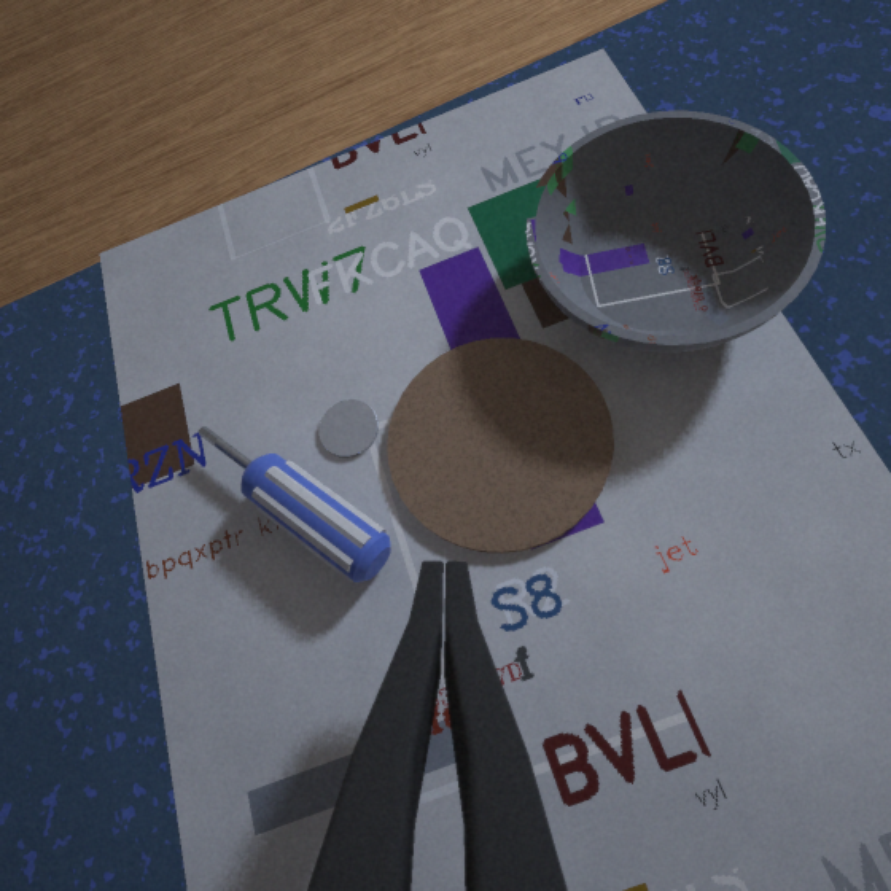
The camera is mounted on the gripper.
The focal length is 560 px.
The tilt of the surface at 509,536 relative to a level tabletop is 0 deg.
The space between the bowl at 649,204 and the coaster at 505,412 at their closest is 14 mm.
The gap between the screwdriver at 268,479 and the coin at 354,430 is 14 mm.
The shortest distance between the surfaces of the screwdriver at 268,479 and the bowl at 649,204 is 100 mm.
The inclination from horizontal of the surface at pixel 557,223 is 54 deg.
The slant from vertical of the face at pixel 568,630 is 90 deg.
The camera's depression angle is 69 deg.
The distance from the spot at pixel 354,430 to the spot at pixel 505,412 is 61 mm.
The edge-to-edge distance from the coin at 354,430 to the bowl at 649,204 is 81 mm.
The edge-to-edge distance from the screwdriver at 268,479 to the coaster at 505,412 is 12 mm.
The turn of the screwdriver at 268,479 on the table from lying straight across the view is 36 deg.
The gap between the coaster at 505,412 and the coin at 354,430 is 5 mm.
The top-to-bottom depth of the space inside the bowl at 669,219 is 27 mm.
